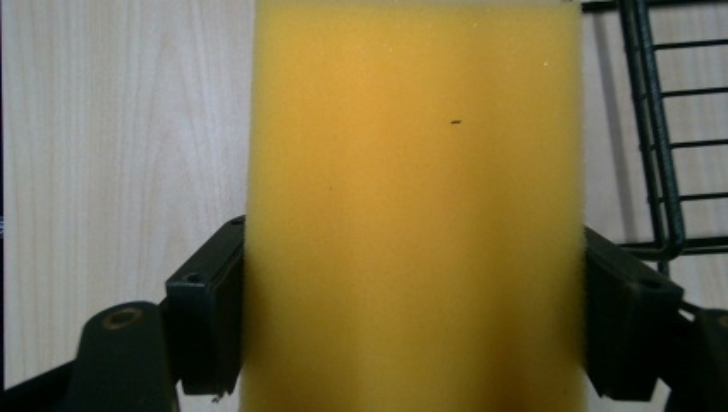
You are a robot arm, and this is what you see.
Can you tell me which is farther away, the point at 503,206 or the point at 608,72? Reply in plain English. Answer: Of the point at 503,206 and the point at 608,72, the one farther from the camera is the point at 608,72.
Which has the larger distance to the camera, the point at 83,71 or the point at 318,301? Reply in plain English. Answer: Of the point at 83,71 and the point at 318,301, the camera is farther from the point at 83,71.
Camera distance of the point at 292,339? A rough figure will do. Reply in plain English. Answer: The estimated depth of the point at 292,339 from the camera is 6 centimeters.
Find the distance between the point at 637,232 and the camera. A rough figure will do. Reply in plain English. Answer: The point at 637,232 lies at roughly 16 centimeters from the camera.
